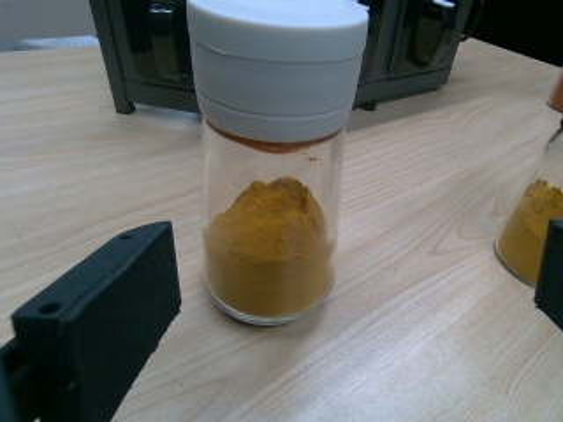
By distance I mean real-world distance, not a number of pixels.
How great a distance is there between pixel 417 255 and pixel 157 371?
0.158 m

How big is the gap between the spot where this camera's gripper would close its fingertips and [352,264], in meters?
0.118

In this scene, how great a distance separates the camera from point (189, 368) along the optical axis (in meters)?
0.174

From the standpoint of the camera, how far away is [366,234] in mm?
246

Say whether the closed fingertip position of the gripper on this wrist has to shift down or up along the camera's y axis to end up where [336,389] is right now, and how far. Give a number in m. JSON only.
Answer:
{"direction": "down", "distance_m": 0.071}

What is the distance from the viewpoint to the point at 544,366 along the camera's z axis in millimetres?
175

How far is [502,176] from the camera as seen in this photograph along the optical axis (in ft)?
1.019

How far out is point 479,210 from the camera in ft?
0.894

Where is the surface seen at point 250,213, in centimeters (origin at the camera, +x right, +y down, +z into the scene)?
(-1.2, 0.1, 15.2)

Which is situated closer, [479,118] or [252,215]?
[252,215]

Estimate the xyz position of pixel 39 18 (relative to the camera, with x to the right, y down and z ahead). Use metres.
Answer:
(-0.911, -0.731, 1.534)

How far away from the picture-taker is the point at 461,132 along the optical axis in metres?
0.372

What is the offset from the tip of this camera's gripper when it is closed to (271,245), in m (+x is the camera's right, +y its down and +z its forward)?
(-0.024, 0.007, 0.047)

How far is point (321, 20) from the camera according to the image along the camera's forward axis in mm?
111

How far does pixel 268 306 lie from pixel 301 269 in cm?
2.5

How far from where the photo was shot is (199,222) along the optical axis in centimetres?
25.1

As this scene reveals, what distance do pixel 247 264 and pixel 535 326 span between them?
0.519 ft

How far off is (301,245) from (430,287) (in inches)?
3.80

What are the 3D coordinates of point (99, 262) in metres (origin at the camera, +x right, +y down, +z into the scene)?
(-0.035, 0.010, 0.077)

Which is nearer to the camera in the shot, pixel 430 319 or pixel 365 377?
pixel 365 377

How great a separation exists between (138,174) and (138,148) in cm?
3.9

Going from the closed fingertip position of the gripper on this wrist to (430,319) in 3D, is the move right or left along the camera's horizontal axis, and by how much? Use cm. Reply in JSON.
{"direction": "right", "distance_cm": 5.9}

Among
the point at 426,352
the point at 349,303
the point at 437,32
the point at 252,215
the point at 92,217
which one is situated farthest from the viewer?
the point at 437,32

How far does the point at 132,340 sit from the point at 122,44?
305mm

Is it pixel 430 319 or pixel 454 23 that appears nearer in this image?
pixel 430 319

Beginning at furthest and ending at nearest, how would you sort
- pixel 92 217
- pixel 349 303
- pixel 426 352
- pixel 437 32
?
pixel 437 32 > pixel 92 217 > pixel 349 303 > pixel 426 352

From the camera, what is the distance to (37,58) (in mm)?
454
